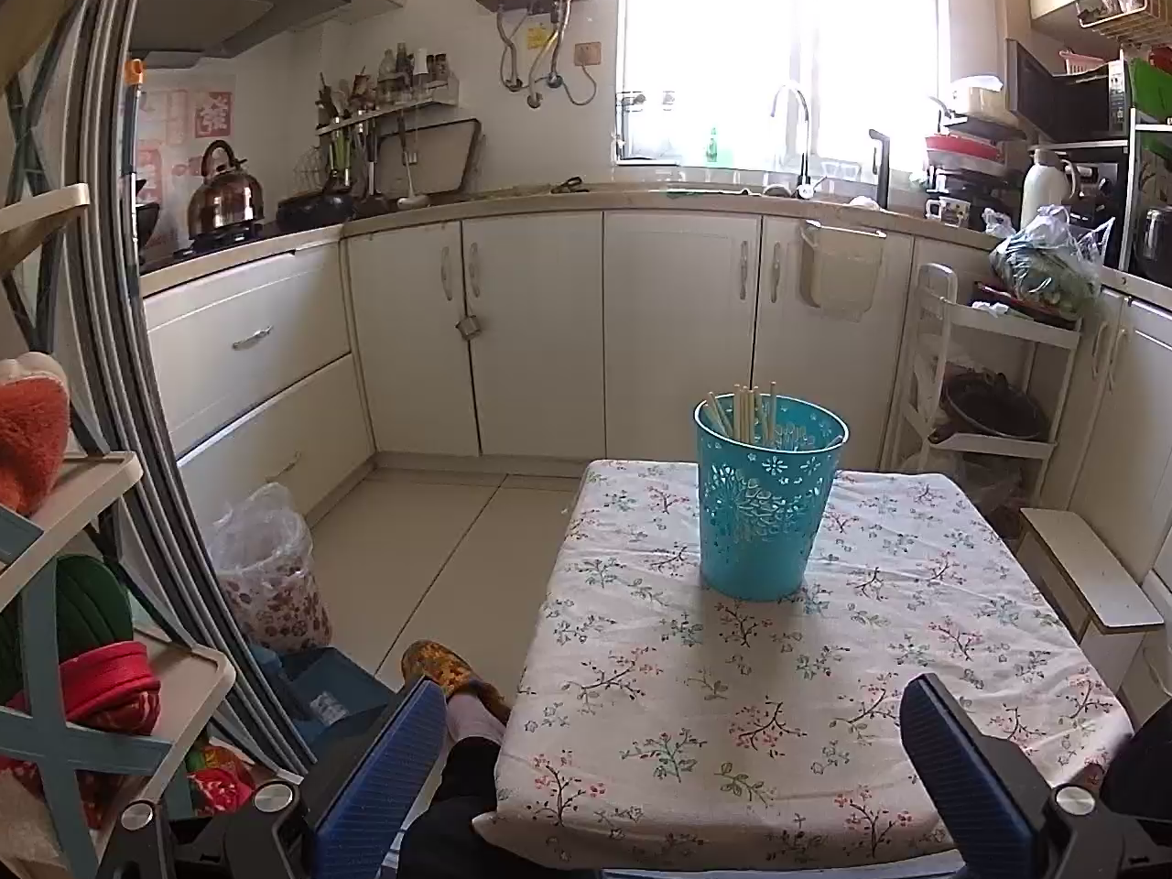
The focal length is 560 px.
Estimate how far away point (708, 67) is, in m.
1.414
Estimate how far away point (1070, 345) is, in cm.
98.5
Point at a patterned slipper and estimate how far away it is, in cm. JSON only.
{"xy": [427, 659], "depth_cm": 84.4}
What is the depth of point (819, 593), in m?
0.529
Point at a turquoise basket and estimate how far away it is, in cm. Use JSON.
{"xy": [763, 502], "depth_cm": 45.4}
